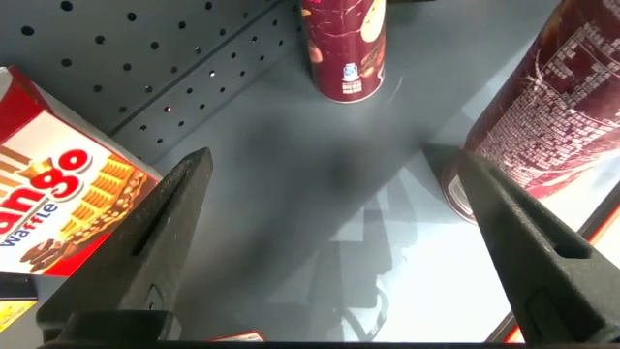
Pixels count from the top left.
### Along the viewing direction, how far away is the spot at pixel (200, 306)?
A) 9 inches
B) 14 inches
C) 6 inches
A)

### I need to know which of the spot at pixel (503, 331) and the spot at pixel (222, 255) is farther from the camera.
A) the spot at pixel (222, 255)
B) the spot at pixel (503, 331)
A)

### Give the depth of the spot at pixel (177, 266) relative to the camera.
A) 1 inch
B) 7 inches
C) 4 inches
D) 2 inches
C)

